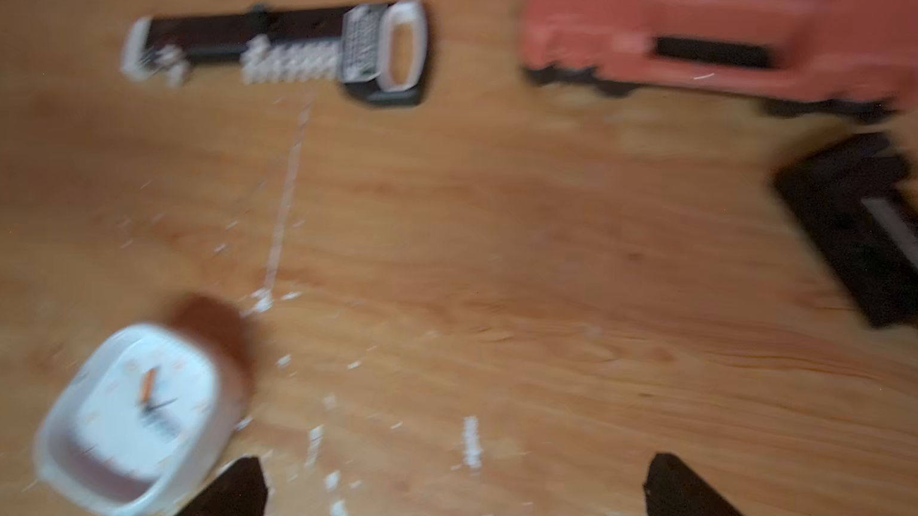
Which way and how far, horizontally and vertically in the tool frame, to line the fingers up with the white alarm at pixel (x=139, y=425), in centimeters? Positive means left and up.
22.6, -14.3
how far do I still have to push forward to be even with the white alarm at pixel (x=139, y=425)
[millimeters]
138
